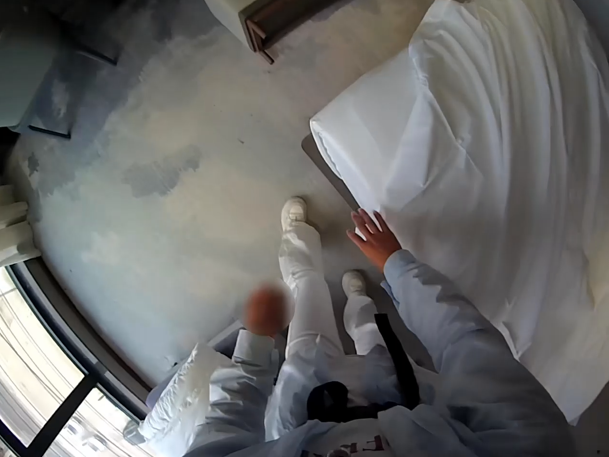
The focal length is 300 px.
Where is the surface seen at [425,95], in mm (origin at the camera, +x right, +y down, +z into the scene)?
(267, -293, 562)

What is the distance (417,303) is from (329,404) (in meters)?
0.22

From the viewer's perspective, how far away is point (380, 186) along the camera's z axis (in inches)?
26.54

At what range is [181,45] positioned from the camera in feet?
3.54

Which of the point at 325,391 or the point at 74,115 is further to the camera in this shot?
the point at 74,115

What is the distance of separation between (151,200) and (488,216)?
1344 millimetres

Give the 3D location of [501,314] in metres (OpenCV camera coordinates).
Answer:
(0.592, 0.260, 0.713)

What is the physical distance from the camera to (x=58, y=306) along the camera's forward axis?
121.0 centimetres

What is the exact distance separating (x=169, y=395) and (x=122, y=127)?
1.17 m

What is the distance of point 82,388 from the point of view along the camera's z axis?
1.14 m

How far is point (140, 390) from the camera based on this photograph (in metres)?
1.30

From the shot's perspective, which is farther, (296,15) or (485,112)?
(296,15)

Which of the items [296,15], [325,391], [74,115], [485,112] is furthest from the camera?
[74,115]

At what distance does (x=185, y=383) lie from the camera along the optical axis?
0.77 metres

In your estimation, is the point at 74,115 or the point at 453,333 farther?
the point at 74,115

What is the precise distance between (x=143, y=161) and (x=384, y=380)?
131.0 cm

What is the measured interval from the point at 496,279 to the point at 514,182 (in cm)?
27.1

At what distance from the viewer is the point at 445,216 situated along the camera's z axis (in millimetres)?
660

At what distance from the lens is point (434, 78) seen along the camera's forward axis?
1.954ft

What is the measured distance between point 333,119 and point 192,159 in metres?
0.79

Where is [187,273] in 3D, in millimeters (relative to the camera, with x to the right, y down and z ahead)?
(-562, 217, 1331)

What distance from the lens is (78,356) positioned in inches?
45.83

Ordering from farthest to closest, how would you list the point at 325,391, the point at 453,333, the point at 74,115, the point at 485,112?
the point at 74,115
the point at 485,112
the point at 325,391
the point at 453,333
